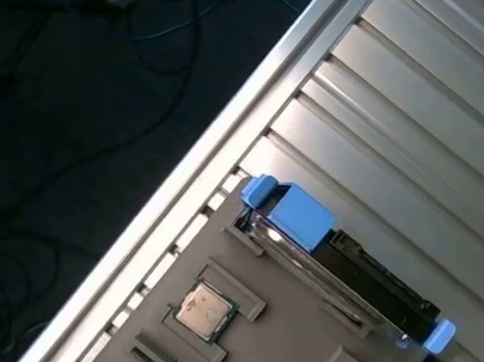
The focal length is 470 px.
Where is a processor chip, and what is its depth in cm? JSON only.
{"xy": [203, 312], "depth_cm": 35.3}
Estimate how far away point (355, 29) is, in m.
0.39
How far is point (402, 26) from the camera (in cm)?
38.6
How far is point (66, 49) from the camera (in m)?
1.21
